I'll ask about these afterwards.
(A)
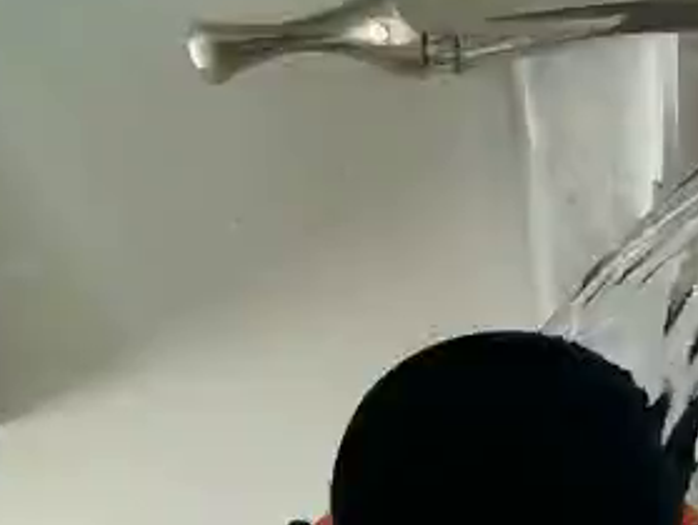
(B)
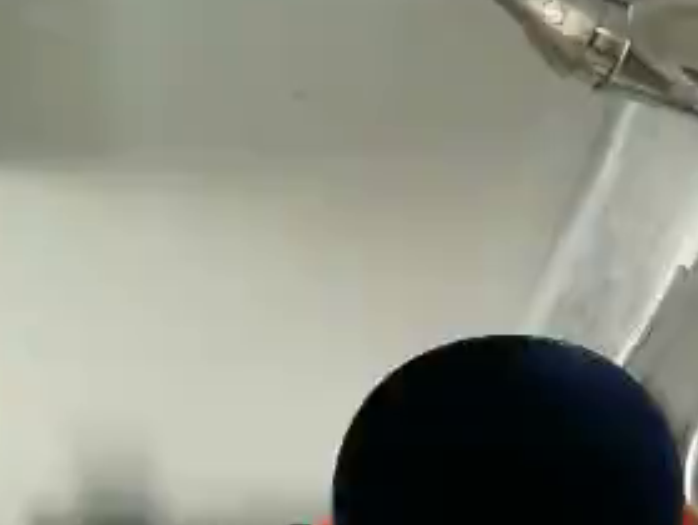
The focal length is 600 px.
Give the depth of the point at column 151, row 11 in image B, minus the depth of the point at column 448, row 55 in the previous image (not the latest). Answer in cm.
9.9 cm
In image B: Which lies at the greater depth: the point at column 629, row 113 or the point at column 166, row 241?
the point at column 166, row 241
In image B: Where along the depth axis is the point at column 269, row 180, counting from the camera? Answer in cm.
45.8 cm
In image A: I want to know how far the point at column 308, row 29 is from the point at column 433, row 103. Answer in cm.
14.7 cm
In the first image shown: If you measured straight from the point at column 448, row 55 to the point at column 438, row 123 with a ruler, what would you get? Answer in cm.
13.3 cm
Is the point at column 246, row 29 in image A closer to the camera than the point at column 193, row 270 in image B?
yes
